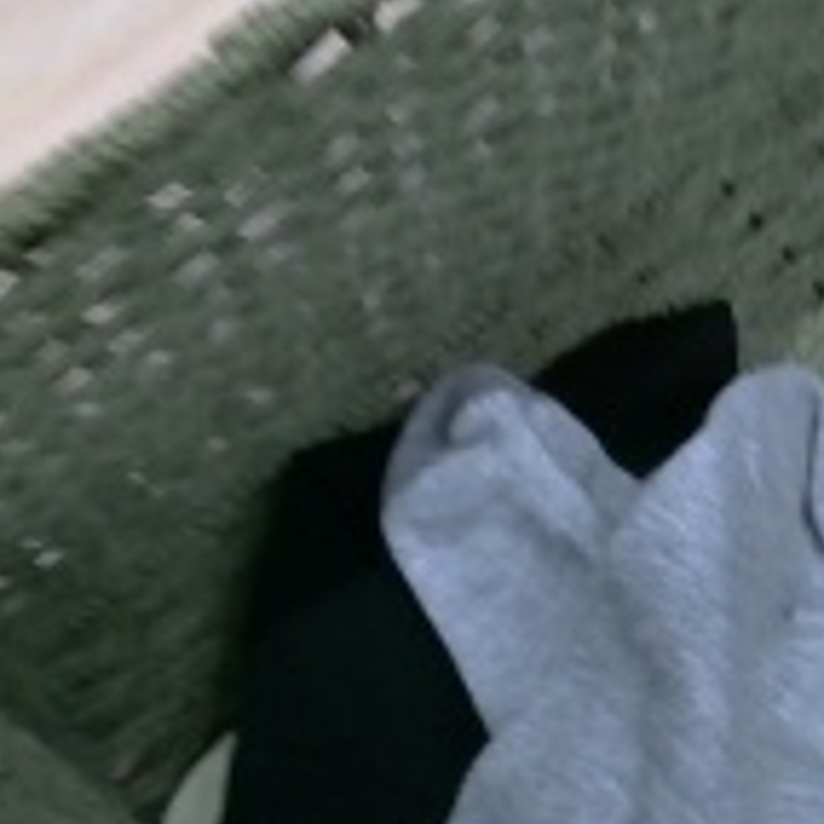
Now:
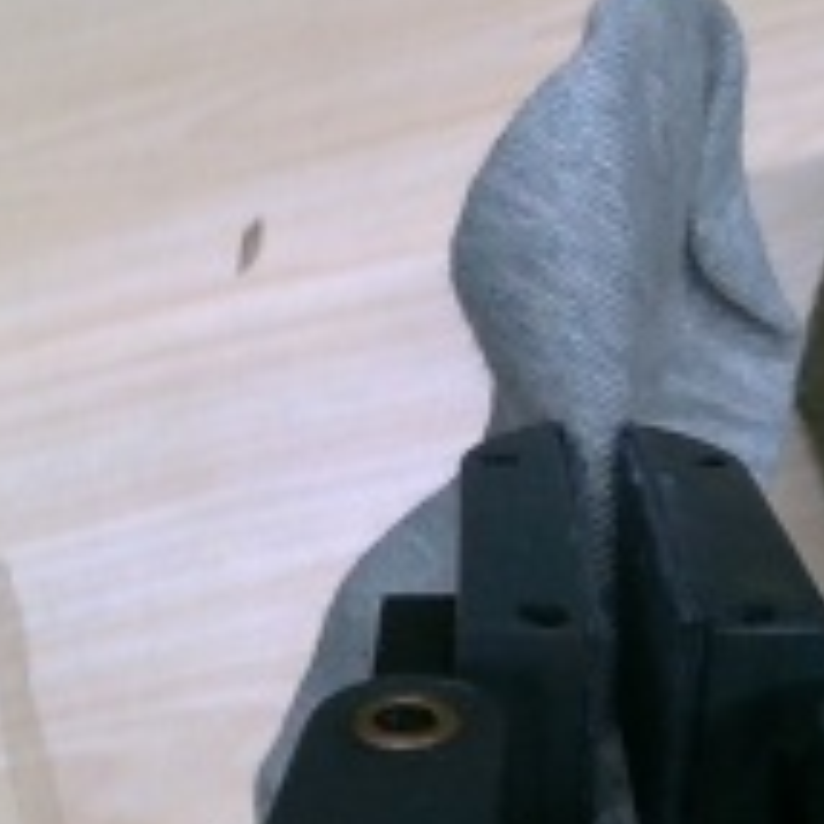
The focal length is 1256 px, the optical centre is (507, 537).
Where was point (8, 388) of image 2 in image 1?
out of view
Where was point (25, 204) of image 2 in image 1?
out of view
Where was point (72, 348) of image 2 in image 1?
out of view
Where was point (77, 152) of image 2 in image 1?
out of view
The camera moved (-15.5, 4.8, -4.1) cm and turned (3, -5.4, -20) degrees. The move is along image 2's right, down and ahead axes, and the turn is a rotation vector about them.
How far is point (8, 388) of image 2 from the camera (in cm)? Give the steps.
Match in image 1: out of view, so can't triangulate
Estimated depth ≈ 32.0 cm
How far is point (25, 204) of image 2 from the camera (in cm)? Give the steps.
Match in image 1: out of view, so can't triangulate
Estimated depth ≈ 33.8 cm
